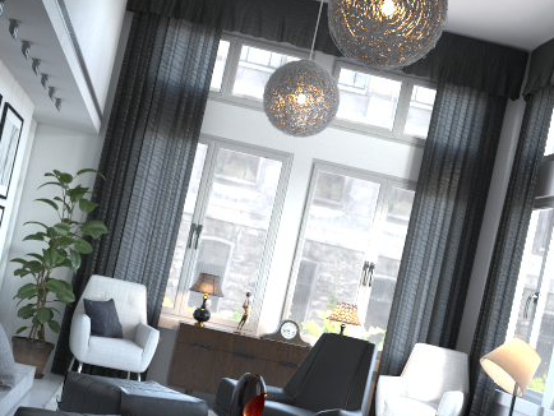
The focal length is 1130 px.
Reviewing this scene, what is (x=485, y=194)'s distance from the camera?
9120 mm

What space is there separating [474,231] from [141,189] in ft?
8.78

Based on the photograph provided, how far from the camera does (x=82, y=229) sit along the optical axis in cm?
802

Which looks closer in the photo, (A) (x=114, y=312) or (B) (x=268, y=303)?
(A) (x=114, y=312)

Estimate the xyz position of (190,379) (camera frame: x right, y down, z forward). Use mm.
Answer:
(-644, 1283, 8394)

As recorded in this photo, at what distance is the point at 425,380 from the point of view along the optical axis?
8.77 meters

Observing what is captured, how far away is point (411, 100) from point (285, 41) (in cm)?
116

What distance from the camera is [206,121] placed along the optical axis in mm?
8988

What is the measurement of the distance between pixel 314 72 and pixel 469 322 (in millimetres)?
2844

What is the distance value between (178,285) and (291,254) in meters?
0.94

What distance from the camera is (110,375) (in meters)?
8.68

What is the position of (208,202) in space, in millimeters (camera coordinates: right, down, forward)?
(-542, -44, 8968)

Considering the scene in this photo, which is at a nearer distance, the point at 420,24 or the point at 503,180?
the point at 420,24

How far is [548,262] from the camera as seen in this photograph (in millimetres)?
8128

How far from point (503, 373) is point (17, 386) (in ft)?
9.40

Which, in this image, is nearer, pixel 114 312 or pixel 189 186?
pixel 114 312

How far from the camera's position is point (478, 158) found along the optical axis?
910 centimetres

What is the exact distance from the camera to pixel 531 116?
878 cm

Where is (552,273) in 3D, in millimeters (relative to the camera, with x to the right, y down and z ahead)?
(1955, 469, 8050)

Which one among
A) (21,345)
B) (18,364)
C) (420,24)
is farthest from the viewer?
(21,345)

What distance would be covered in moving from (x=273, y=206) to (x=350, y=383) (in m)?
2.64

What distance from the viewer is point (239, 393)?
5.04 meters

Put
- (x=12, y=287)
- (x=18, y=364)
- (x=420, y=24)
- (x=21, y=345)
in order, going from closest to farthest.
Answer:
(x=420, y=24)
(x=18, y=364)
(x=21, y=345)
(x=12, y=287)
